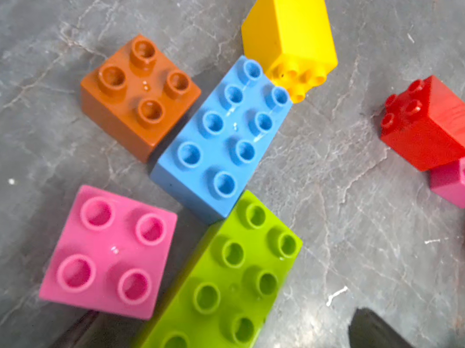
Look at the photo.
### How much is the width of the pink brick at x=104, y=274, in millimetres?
31 millimetres.

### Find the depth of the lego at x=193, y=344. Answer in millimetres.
90 millimetres.

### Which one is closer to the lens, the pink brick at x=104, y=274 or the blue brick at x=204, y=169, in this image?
The pink brick.

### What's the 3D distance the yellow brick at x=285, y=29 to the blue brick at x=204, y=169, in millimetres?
71 millimetres.

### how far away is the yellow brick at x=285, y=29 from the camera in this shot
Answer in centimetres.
12.9 centimetres.

